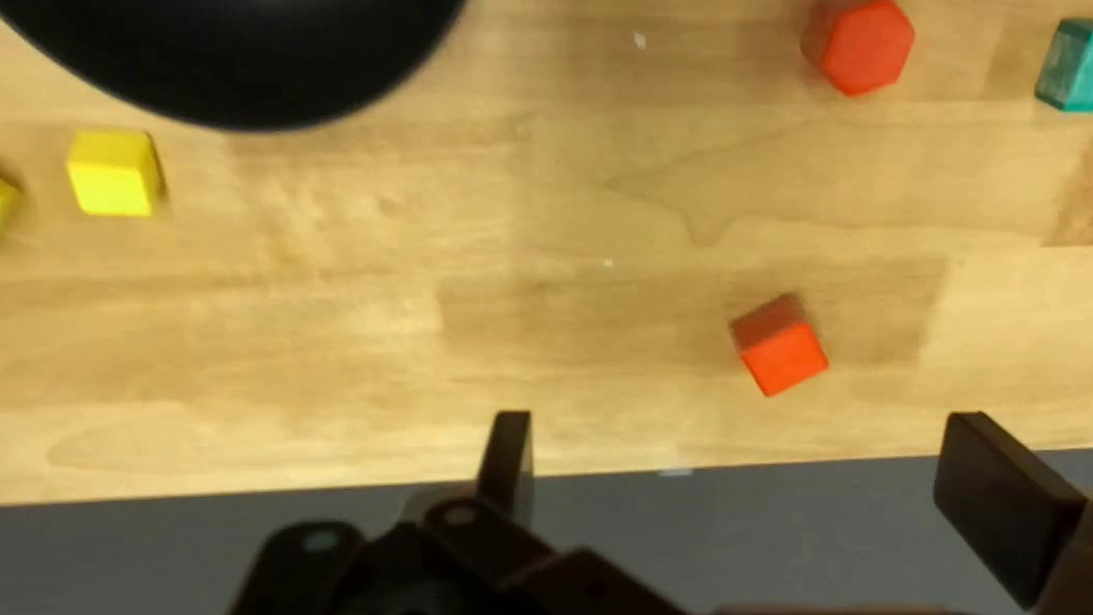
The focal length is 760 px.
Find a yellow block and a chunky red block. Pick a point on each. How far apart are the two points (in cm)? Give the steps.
Yellow block: pixel (111, 158), depth ≈ 31.5 cm
Chunky red block: pixel (781, 349), depth ≈ 38.9 cm
Offset in the image plane ≈ 30.5 cm
Depth offset = 38.9 - 31.5 = 7.4 cm
Distance = sqrt(offset in the image plane^2 + depth offset^2) = sqrt(30.5^2 + 7.4^2) = 31.4 cm
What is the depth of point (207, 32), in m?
0.28
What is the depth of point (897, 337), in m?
0.42
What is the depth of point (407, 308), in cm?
38.7
